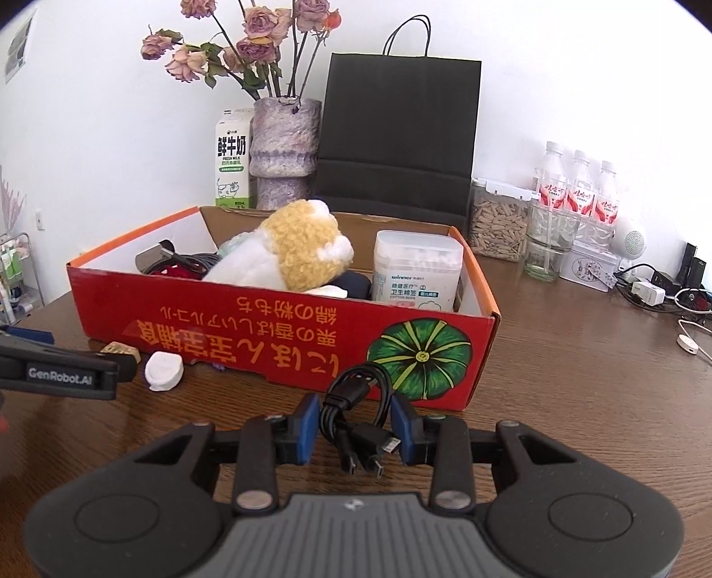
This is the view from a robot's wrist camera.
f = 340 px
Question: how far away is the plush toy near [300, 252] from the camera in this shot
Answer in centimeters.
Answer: 21 centimeters

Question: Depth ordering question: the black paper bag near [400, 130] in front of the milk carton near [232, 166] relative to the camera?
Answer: Yes

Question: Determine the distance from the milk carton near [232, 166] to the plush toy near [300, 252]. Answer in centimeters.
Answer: 49 centimeters

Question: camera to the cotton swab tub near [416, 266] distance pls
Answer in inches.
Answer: 9 inches

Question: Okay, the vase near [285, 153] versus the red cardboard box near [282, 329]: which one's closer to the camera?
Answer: The red cardboard box

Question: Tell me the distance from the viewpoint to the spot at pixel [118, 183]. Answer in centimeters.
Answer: 79 centimeters

